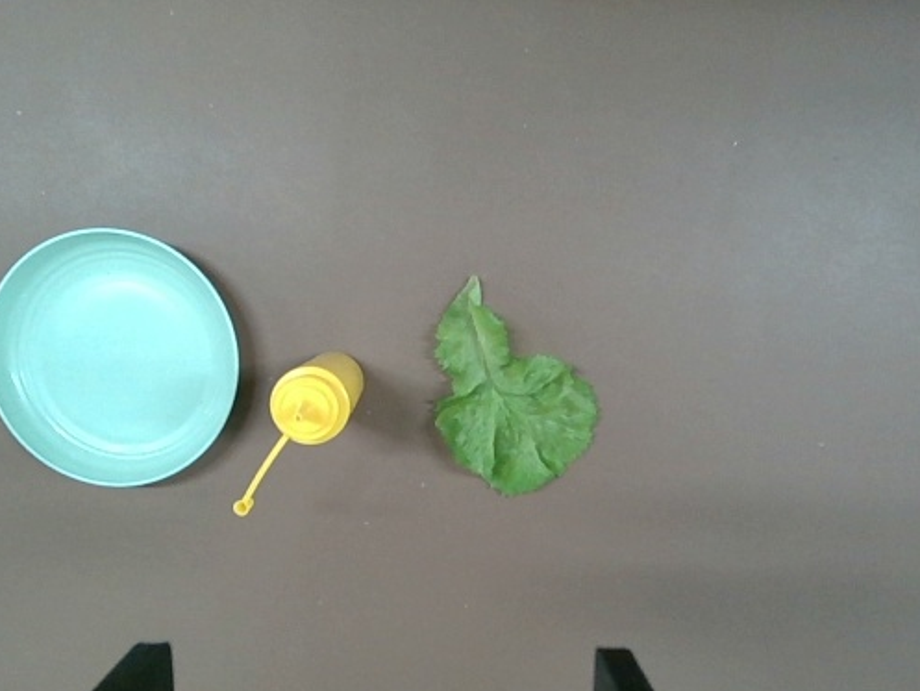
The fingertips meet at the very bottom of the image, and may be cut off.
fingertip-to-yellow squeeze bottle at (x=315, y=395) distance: 27 centimetres
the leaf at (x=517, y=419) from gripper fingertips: 41 centimetres
